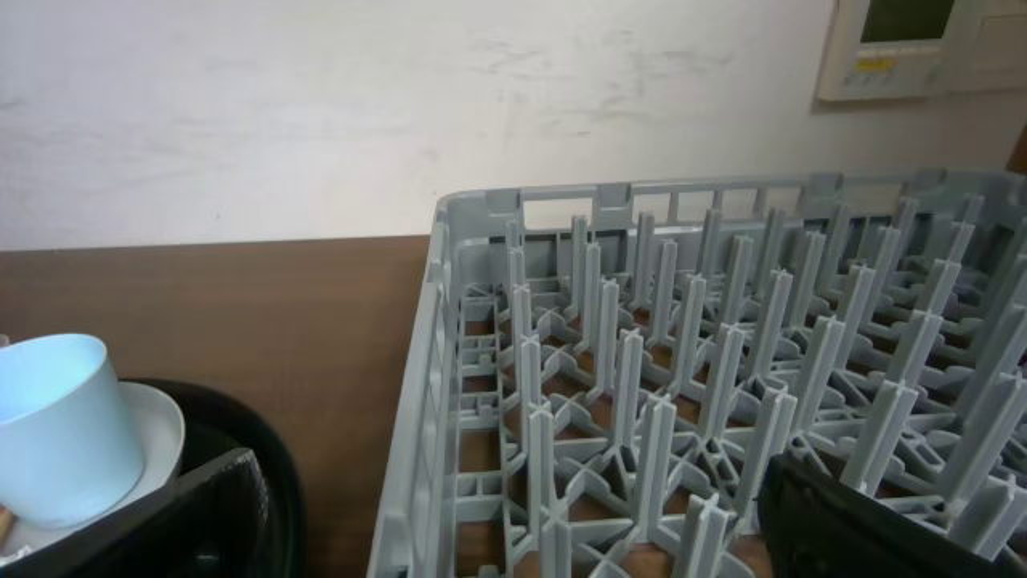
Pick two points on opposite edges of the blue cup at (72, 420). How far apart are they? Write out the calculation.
True size ≈ 10.1 cm
Opposite edges: (72, 334), (72, 524)
Size in pixels = 524 − 334 = 190 px
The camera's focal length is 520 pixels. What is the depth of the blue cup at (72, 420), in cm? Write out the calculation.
Depth = focal length × true size ÷ size in pixels = 520 × 10.1 ÷ 190 = 27.6 cm
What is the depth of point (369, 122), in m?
0.570
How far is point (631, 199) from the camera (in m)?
0.458
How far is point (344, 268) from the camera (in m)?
0.565
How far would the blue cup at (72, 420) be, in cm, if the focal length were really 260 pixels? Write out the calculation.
Depth = focal length × true size ÷ size in pixels = 260 × 10.1 ÷ 190 = 13.8 cm
